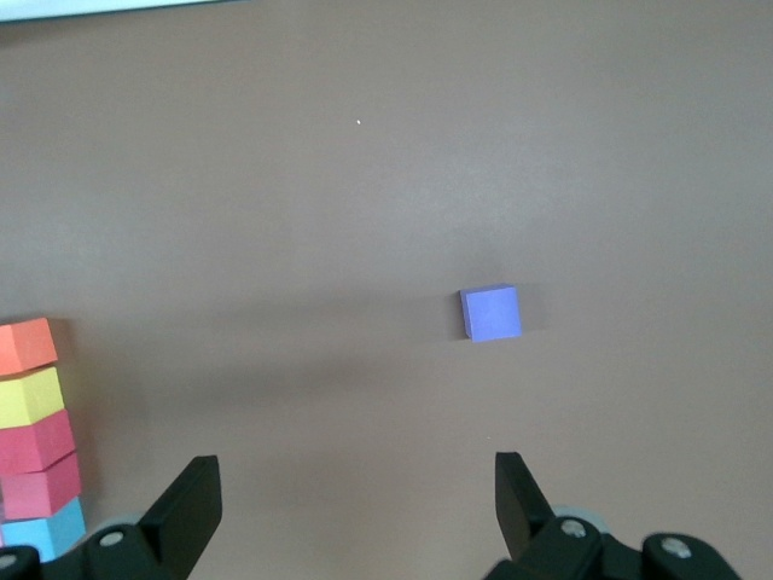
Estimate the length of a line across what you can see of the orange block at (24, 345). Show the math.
Actual size ≈ 6.0 cm
Edges: (20, 323), (29, 369)
Apparent size = √((29 − 20)² + (369 − 323)²) = 47 px
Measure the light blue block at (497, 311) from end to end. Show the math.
Actual size ≈ 6.5 cm
Edges: (464, 316), (518, 309)
Apparent size = √((518 − 464)² + (316 − 309)²) = 54 px
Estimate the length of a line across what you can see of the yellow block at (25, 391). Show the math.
Actual size ≈ 6.4 cm
Edges: (21, 374), (34, 422)
Apparent size = √((34 − 21)² + (422 − 374)²) = 50 px
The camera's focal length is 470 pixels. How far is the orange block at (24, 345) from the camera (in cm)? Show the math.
Depth = focal length × actual size ÷ apparent size = 470 × 6.0 ÷ 47 = 60.0 cm
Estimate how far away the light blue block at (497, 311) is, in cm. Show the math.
Depth = focal length × actual size ÷ apparent size = 470 × 6.5 ÷ 54 = 56.6 cm
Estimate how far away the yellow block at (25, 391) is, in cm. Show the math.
Depth = focal length × actual size ÷ apparent size = 470 × 6.4 ÷ 50 = 60.2 cm
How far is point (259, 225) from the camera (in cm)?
61.3
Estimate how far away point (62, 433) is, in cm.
63.1
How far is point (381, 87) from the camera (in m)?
0.593
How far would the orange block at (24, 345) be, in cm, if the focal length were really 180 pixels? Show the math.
Depth = focal length × actual size ÷ apparent size = 180 × 6.0 ÷ 47 = 23.0 cm
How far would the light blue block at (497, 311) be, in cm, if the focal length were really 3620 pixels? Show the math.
Depth = focal length × actual size ÷ apparent size = 3620 × 6.5 ÷ 54 = 435.7 cm
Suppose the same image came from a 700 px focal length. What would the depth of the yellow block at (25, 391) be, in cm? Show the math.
Depth = focal length × actual size ÷ apparent size = 700 × 6.4 ÷ 50 = 89.6 cm
